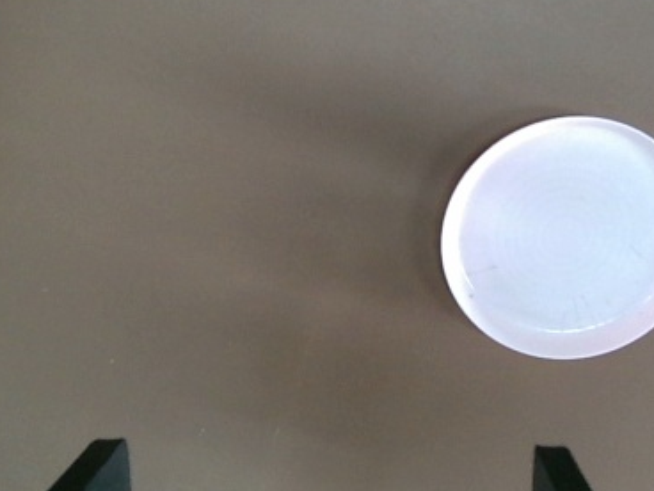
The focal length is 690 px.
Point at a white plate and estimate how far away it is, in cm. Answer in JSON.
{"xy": [574, 225], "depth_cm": 50.4}
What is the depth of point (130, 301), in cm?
55.0
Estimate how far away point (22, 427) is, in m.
0.591
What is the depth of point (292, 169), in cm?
51.1
